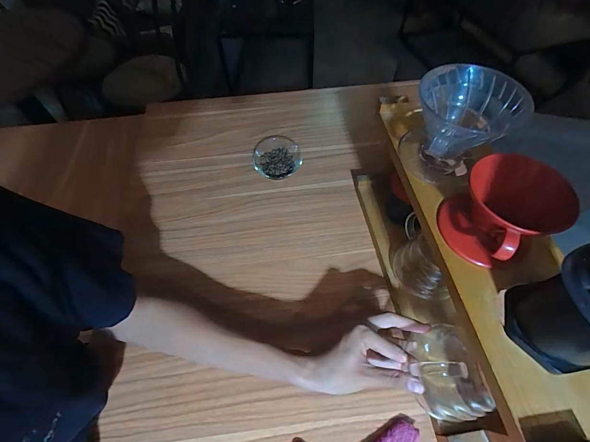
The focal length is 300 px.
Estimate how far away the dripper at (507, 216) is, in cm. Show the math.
Opposite edges: (443, 239), (563, 176)
Physical span ≈ 13.8 cm
Span in pixels = sqrt((563 - 443)^2 + (239 - 176)^2) = 136 px
Distance from the camera = focal length * physical span / span in pixels = 300 * 13.8 / 136 = 30.4 cm
